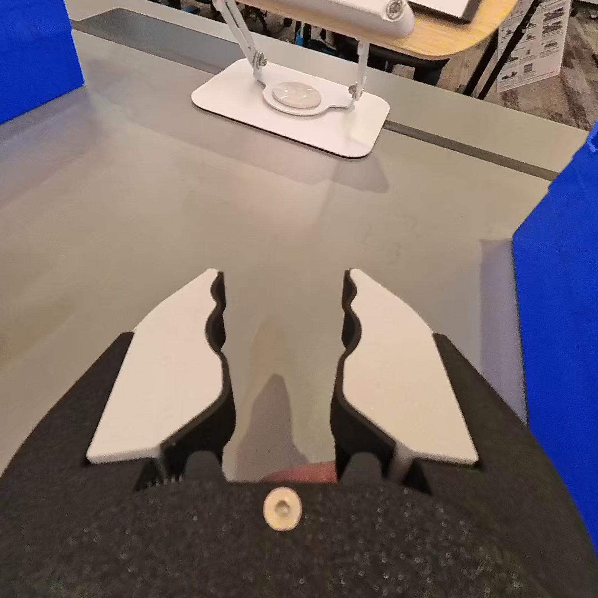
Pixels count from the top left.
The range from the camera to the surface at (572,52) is 320.9 centimeters.
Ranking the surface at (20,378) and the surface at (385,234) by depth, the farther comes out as the surface at (385,234).
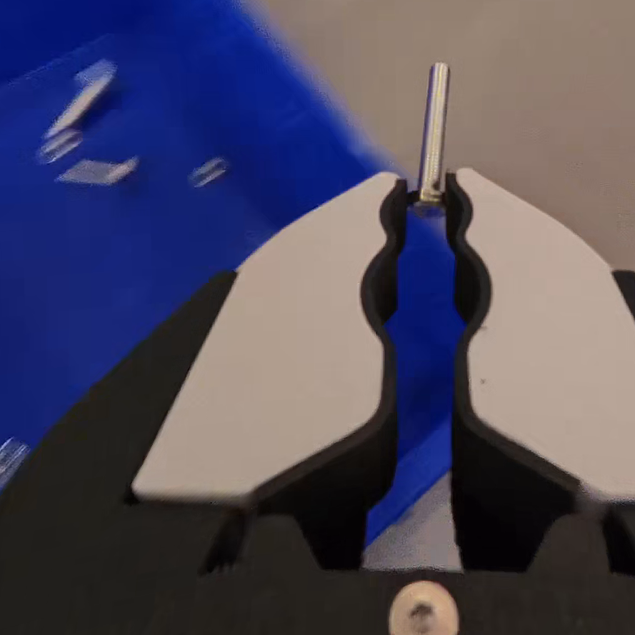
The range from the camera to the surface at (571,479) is 6.3 centimeters.
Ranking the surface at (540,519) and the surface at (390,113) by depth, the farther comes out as the surface at (390,113).
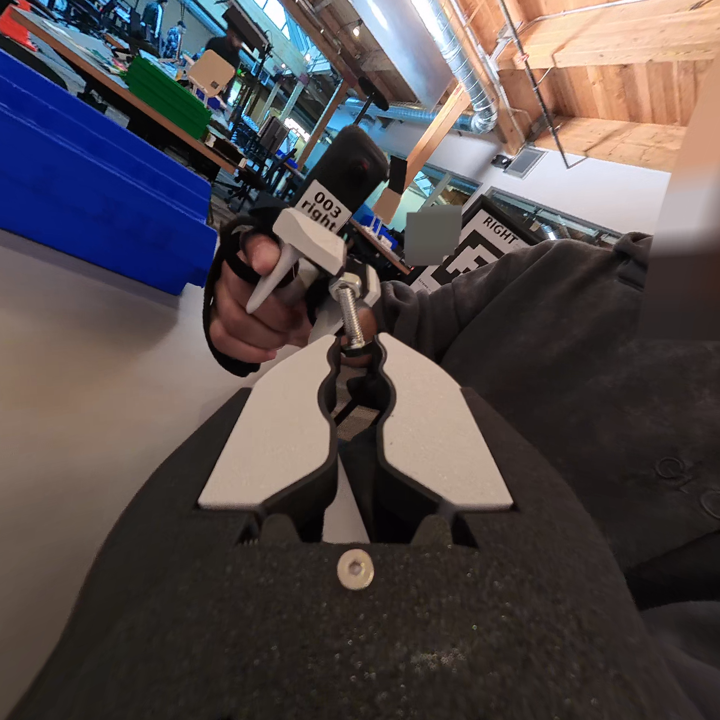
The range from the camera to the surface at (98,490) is 18.0 centimeters.
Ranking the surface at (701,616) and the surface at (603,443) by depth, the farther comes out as the surface at (603,443).
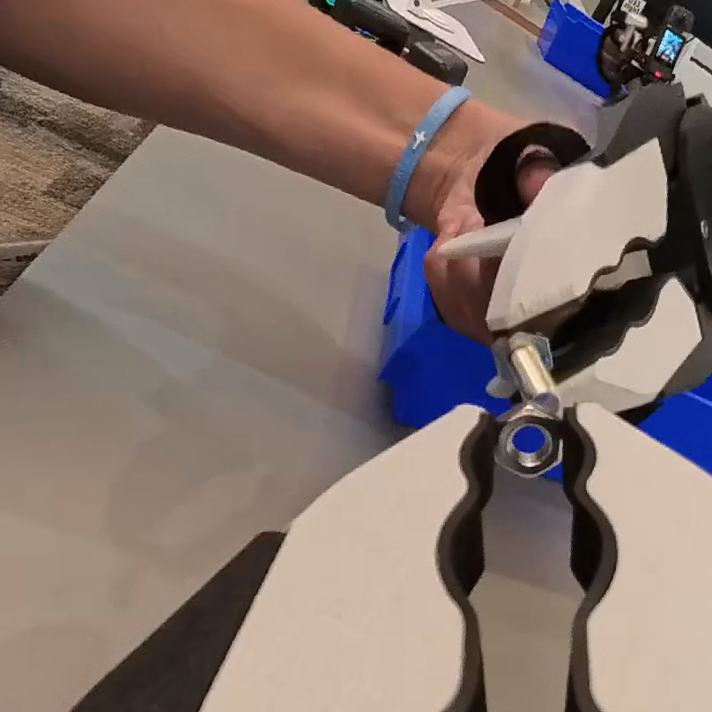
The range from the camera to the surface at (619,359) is 18.3 centimeters.
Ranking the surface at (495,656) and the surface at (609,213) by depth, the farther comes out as the surface at (495,656).
